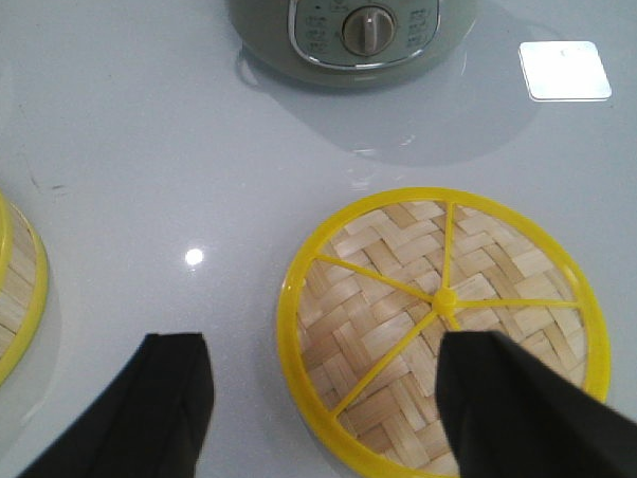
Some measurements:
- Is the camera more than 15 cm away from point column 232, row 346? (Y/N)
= Y
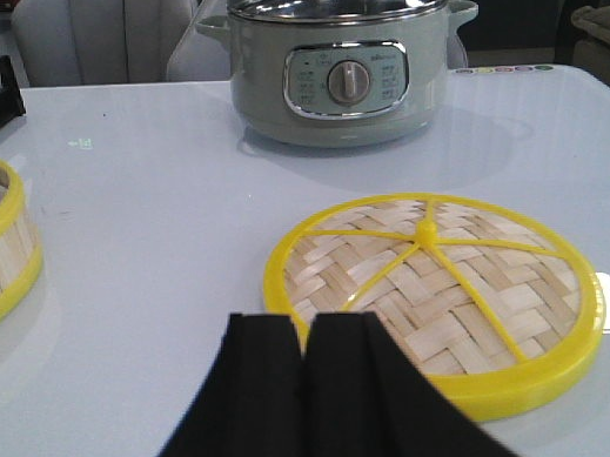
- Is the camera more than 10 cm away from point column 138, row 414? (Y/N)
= Y
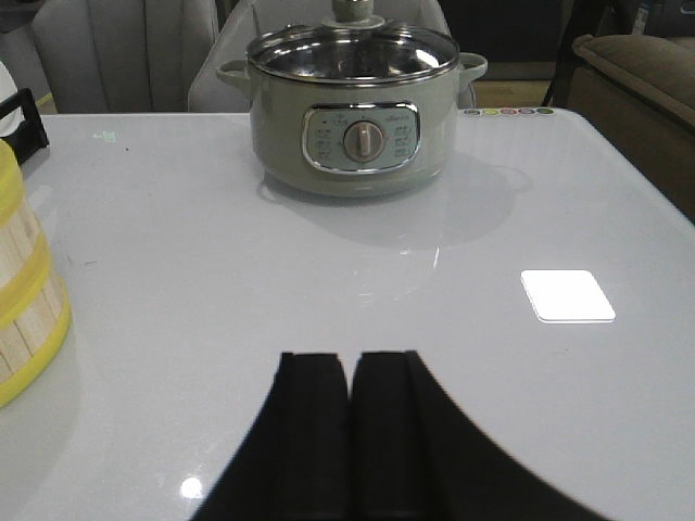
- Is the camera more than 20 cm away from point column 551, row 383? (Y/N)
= Y
